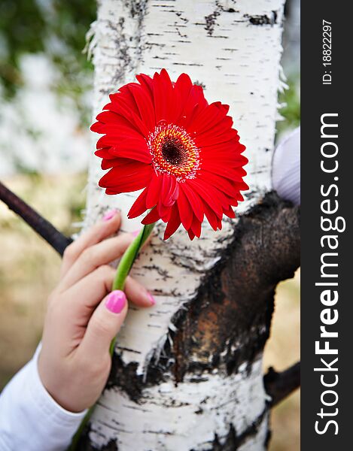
Seen from the camera, the red gerbera flower lies at a depth of 51 cm.
From the surface at (251, 122) to the green stem at (117, 284) it is 16 cm.
The estimated depth of the green stem from the camera is 61 cm.
The estimated depth of the surface at (251, 122) from the camera is 63 cm.
